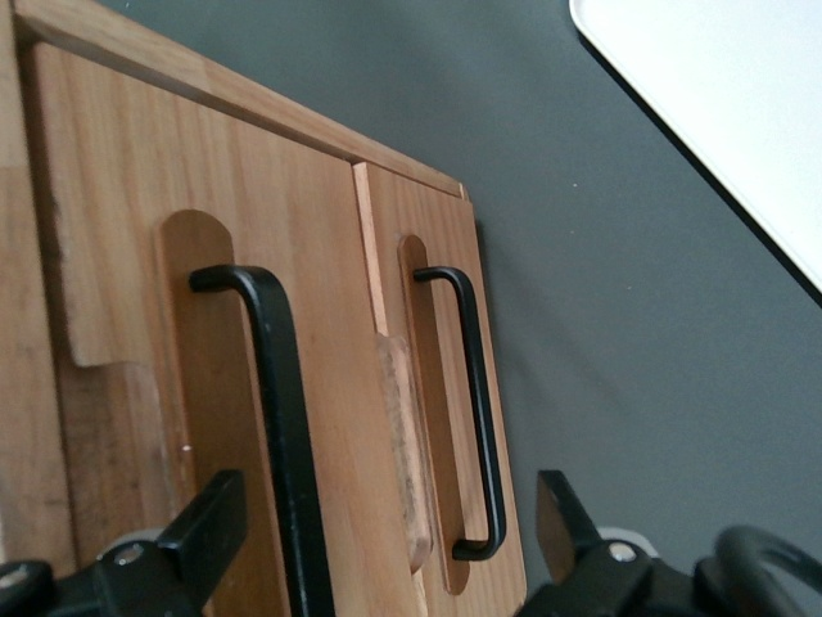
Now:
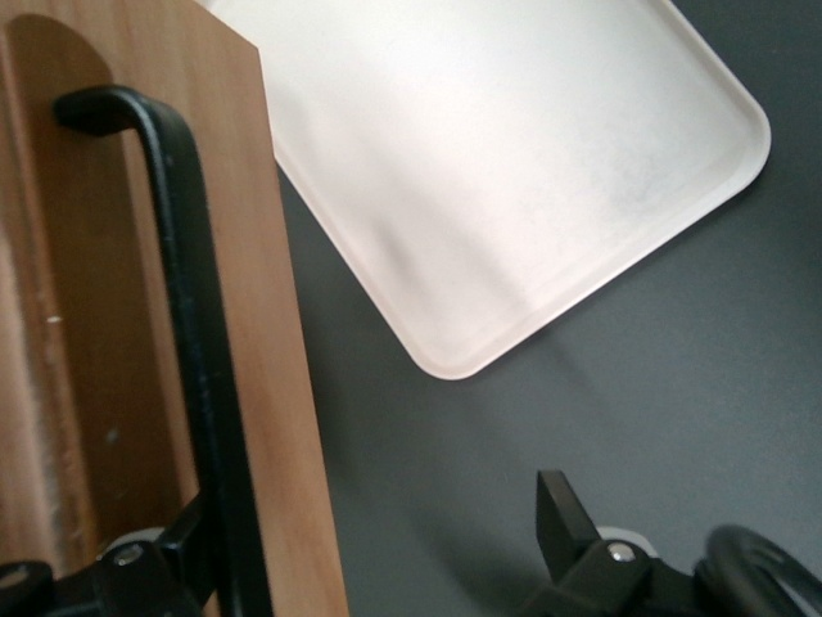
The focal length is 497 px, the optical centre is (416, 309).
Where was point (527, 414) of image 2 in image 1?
out of view
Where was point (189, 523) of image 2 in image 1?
on the gripper
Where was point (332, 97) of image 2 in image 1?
[768, 73]
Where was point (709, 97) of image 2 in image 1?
out of view
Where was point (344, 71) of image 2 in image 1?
[790, 39]
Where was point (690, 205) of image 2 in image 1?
out of view
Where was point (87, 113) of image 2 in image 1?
moved
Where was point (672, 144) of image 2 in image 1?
out of view
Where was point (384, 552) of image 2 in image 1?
out of view
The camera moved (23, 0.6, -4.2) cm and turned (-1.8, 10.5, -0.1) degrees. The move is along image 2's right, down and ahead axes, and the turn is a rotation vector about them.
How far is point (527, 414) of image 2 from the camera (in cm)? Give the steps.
Same point in image 1: out of view, so can't triangulate
Depth: about 35.8 cm
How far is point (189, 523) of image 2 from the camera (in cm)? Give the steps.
Same point in image 1: it moves with the camera, so can't triangulate
Depth: about 11.1 cm
